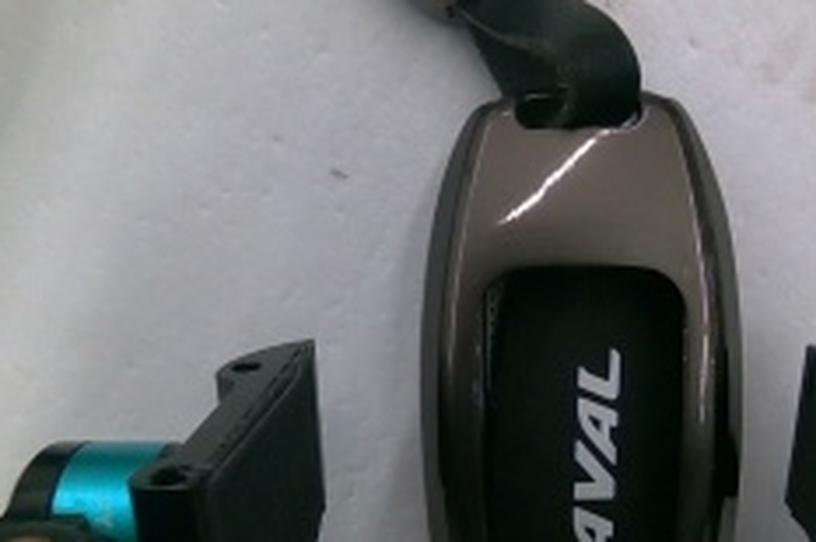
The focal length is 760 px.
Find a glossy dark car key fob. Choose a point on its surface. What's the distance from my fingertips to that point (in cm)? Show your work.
Where the fingertips would meet: at (548, 407), depth ≈ 11.4 cm
Glossy dark car key fob: at (579, 326), depth ≈ 9.8 cm
Ahead = object depth − fingertip depth = 9.8 − 11.4 = -1.6 cm
Right of the fingertips ≈ 0.3 cm
Down from the fingertips ≈ -1.1 cm
Straight-line distance = √(ahead² + right² + down²) = √((-1.6)² + 0.3² + (-1.1)²) = 2.0 cm
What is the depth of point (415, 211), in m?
0.115
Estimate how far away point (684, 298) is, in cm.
9.4
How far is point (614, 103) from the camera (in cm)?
9.6
